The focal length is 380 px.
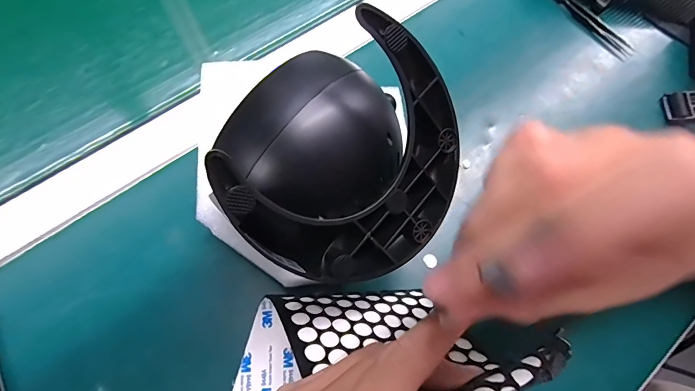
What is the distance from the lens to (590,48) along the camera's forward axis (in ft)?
1.192

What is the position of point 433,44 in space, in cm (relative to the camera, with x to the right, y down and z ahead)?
(8.2, -14.3, 35.8)

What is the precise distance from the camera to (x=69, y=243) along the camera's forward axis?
280 mm

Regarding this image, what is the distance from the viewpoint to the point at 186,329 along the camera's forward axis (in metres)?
0.271

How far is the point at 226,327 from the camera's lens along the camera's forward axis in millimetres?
279

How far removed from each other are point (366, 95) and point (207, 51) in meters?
0.201

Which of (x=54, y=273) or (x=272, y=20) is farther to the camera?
(x=272, y=20)

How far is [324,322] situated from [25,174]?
269mm

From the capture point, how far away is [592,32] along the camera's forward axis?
0.368m

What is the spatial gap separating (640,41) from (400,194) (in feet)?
1.181

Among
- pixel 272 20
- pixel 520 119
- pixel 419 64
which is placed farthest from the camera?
pixel 272 20

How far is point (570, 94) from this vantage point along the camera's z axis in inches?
13.57

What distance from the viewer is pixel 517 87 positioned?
0.342 meters

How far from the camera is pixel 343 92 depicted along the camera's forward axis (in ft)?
0.661

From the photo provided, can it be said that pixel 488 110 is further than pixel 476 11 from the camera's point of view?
No

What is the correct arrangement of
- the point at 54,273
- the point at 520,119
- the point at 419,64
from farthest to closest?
the point at 520,119, the point at 54,273, the point at 419,64

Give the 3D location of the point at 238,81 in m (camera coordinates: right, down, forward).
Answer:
(-0.079, -0.084, 0.281)

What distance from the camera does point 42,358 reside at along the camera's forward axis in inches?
9.86

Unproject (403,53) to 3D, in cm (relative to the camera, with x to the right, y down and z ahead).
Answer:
(2.5, -6.3, 16.9)

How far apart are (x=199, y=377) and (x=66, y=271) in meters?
0.122

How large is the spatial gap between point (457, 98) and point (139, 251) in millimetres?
287

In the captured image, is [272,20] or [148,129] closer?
[148,129]

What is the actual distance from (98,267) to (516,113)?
0.357 meters
